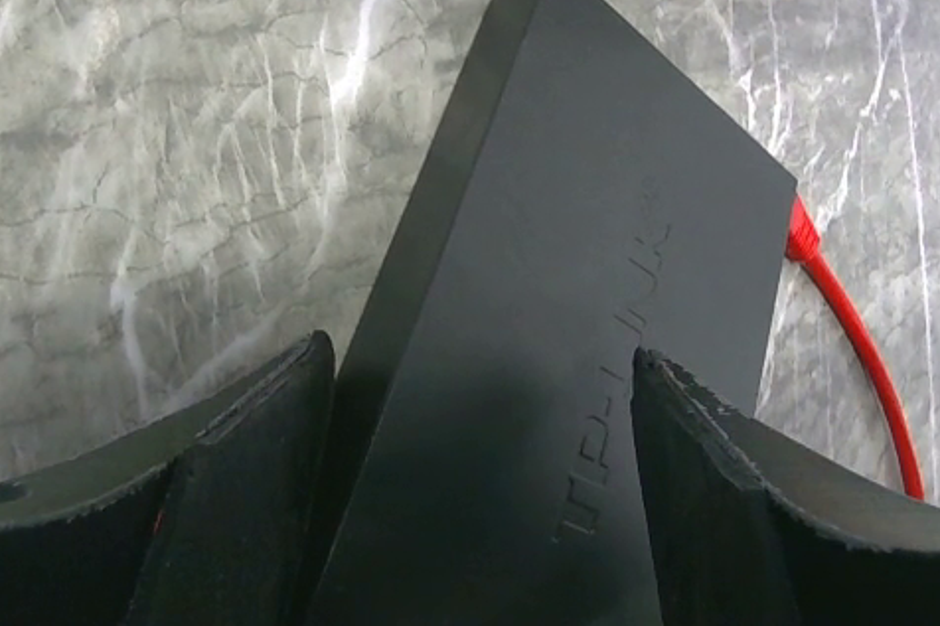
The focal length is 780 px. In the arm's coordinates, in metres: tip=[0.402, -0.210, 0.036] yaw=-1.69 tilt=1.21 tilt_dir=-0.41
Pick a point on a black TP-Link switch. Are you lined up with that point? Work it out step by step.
Black TP-Link switch: pixel (553, 386)
Going straight down, the gripper lands at: (480, 363)
Offset right in the image ≈ 0.016 m
Offset up in the image ≈ -0.003 m
Image right, in the arm's axes = (cos(yaw), sin(yaw)) = (cos(-1.69), sin(-1.69)) = (-0.119, -0.993)
Image up, in the arm's axes = (-sin(yaw), cos(yaw)) = (0.993, -0.119)
Move = offset right × image right + offset up × image up = 0.016 × (-0.119, -0.993) + (-0.003) × (0.993, -0.119) = (-0.005, -0.016) m
Target = tip + move = (0.402, -0.210) + (-0.005, -0.016) = (0.397, -0.226) m
Distance to move = √((-0.005)² + (-0.016)²) = 0.017 m
Lined up (within 0.02 m)? 0.017 < 0.02, so yes
